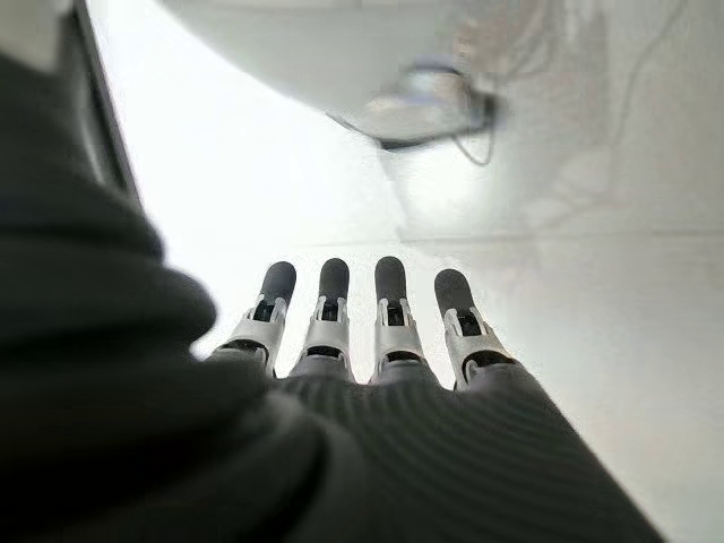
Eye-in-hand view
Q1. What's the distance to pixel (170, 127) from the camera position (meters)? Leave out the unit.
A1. 0.571

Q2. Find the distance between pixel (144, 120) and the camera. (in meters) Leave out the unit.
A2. 0.575

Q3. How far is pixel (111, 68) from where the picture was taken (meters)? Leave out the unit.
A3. 0.559

